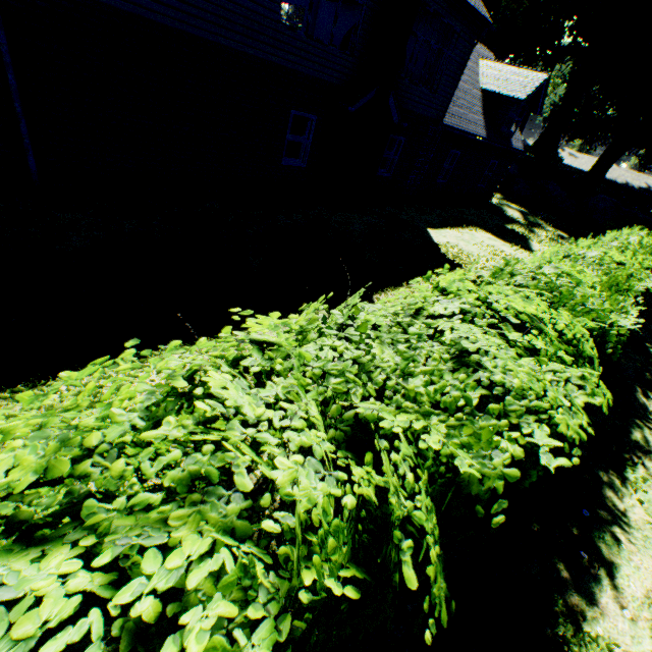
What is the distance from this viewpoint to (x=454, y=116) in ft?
50.5

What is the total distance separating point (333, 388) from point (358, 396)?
0.19m

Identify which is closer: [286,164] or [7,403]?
[7,403]

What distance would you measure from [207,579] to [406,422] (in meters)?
1.35

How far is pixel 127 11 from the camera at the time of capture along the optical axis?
663cm

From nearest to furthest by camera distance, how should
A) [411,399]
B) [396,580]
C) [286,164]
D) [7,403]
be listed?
[396,580] < [411,399] < [7,403] < [286,164]

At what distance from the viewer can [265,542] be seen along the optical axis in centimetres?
169

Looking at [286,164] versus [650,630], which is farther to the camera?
[286,164]

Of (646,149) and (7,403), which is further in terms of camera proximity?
(646,149)

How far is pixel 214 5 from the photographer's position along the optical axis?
741cm

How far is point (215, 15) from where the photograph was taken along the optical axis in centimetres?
753

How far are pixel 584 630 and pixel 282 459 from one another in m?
4.36

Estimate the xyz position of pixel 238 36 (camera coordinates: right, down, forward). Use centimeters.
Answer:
(-215, -715, 805)

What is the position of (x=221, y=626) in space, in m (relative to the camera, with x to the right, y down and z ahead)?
(-0.41, 1.18, 1.29)

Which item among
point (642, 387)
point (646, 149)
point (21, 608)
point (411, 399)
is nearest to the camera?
point (21, 608)

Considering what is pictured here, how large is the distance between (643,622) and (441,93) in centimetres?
1646

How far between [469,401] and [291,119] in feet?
35.4

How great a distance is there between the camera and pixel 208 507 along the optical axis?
1.51 m

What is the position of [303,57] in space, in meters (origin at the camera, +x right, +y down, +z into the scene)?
(-0.65, -7.66, 9.30)

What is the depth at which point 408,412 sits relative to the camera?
226cm

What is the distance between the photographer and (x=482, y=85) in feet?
60.3

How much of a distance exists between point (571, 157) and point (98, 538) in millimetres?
80384

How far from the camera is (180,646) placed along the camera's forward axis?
116 centimetres
